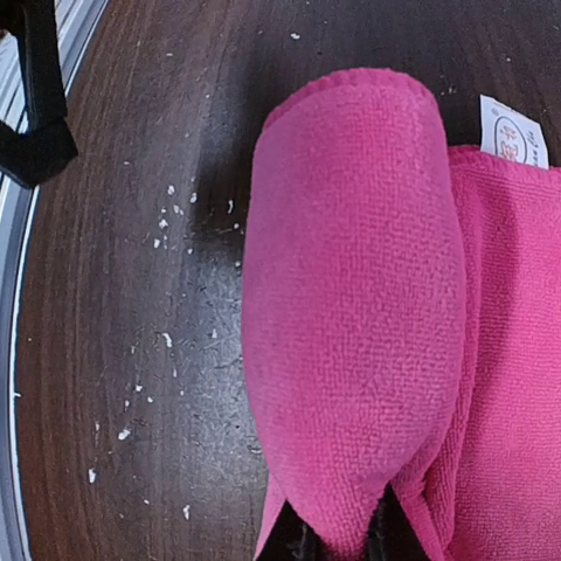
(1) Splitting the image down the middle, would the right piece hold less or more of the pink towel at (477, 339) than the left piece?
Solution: more
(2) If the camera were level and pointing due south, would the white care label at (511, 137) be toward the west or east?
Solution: west
